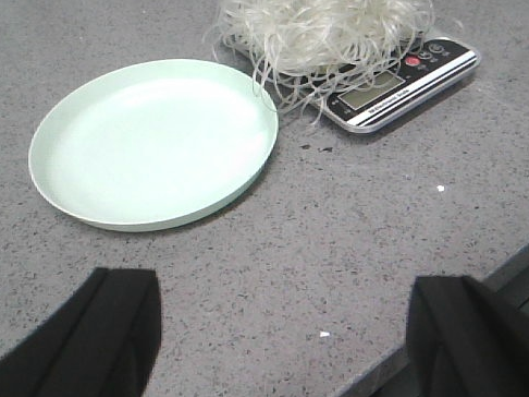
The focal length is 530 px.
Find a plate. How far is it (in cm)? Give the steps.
Location: (156, 143)
Edge pixels: (29, 170), (277, 121)
Apparent span = sqrt((277 - 29)**2 + (170 - 121)**2) = 253 px
Actual span ~ 18.0 cm
Distance from the camera = focal length * actual span / apparent span = 530 * 18.0 / 253 = 37.7 cm
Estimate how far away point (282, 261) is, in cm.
33.9
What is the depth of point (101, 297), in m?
0.097
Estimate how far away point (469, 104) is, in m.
0.437
